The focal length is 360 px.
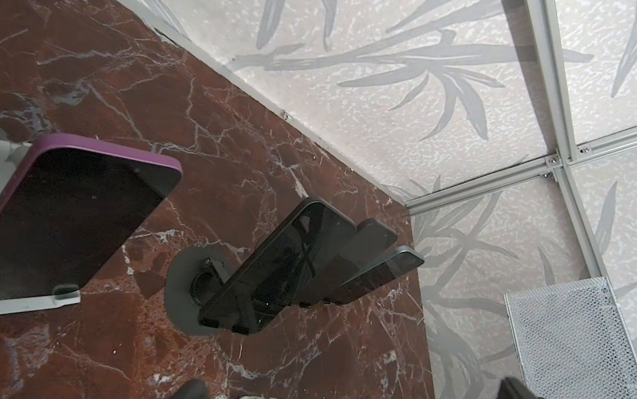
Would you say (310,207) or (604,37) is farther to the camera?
(604,37)

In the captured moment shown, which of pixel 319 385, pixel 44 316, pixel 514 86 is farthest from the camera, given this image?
pixel 514 86

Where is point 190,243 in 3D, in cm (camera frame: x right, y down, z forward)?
(-13.1, 4.3, 39.2)

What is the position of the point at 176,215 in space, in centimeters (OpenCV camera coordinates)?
(-14.4, 1.5, 38.8)

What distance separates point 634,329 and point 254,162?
74.0 centimetres

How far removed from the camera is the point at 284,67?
1.770 ft

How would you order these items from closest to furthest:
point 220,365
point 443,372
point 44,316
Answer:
point 44,316
point 220,365
point 443,372

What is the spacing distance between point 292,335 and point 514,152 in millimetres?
617

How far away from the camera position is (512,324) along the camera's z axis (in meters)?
0.646

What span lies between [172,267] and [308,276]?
0.441 ft

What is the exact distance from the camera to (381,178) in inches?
33.26

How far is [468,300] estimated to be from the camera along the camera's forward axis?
822 millimetres

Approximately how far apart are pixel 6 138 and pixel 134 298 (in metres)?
0.149

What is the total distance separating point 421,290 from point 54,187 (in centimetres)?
83.9

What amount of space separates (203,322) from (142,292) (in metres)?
0.062

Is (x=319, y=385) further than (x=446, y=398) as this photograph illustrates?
No

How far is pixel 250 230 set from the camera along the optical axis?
46.4cm

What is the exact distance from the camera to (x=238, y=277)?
0.311 metres

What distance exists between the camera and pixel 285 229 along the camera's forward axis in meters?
0.299

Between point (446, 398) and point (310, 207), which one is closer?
point (310, 207)

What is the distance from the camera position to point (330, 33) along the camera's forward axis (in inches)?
19.36

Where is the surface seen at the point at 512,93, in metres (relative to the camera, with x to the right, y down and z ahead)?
(0.347, -0.175, 0.605)

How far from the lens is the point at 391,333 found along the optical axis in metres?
0.679
